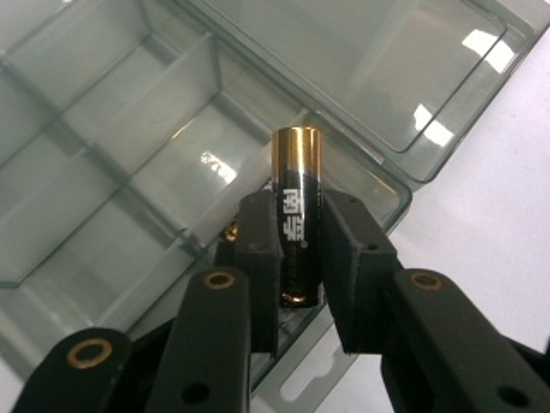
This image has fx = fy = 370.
Question: Ranking pixel (x=238, y=162) and pixel (x=375, y=276) by distance from the camera, which comes out farther?
Answer: pixel (x=238, y=162)

Question: I want to know how far the battery near (x=296, y=214) is from the camera. Measure in inches.
Answer: 3.5

Question: Is pixel (x=205, y=205) less than 10 inches from the camera? Return a boolean.
Answer: True

Question: Estimate how far pixel (x=408, y=353) lies from the battery near (x=296, y=214) in the physical scene. Measure in inches.
Answer: 1.5

Question: Distance to pixel (x=0, y=49) exceeds distance to pixel (x=408, y=353) by how much (inches)?
Answer: 4.7

Question: What depth would a depth sensor at the camera report for pixel (x=262, y=312) (inches)?
Answer: 2.9

Question: What distance separates pixel (x=174, y=260) from the camera (inches)?
Answer: 5.7

